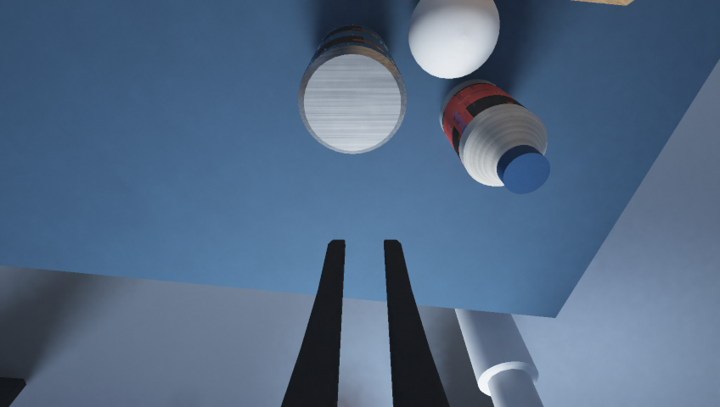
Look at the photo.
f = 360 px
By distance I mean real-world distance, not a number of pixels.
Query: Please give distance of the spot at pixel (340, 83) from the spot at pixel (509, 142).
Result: 0.120 metres
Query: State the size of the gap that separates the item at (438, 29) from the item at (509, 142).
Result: 0.017 metres
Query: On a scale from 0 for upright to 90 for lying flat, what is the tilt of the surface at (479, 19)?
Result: 65°
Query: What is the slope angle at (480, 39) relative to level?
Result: 23°
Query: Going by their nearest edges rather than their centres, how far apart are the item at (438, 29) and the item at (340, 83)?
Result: 0.016 metres
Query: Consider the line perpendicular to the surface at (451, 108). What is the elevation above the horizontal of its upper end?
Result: 0°
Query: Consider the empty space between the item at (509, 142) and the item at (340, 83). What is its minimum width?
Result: 0.057 metres
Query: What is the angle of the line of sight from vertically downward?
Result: 32°
